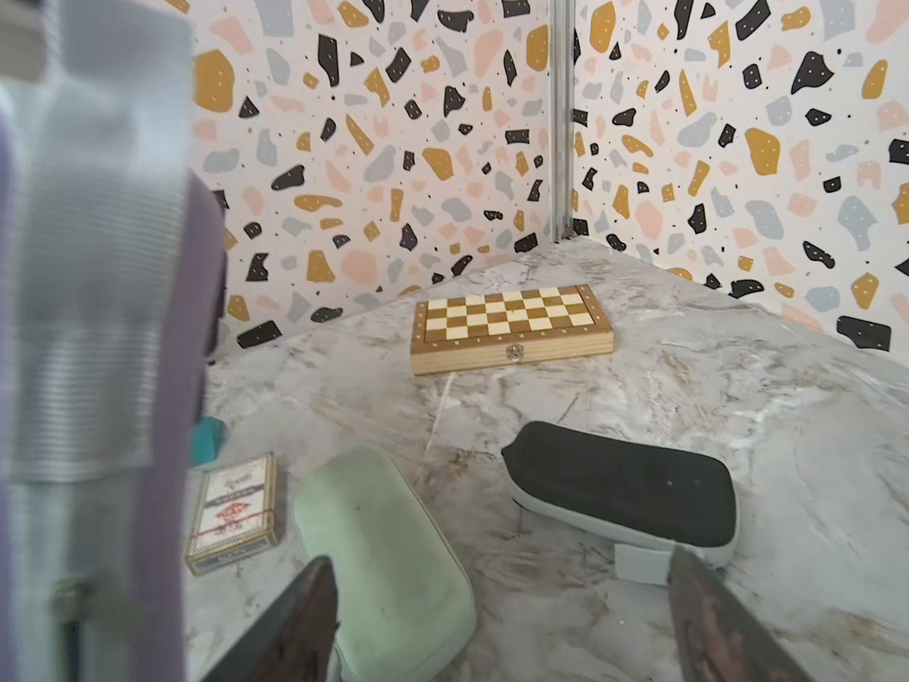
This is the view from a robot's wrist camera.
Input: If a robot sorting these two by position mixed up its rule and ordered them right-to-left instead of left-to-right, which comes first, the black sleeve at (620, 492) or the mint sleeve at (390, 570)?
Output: the black sleeve
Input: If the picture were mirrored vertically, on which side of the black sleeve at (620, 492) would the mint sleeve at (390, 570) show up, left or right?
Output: left
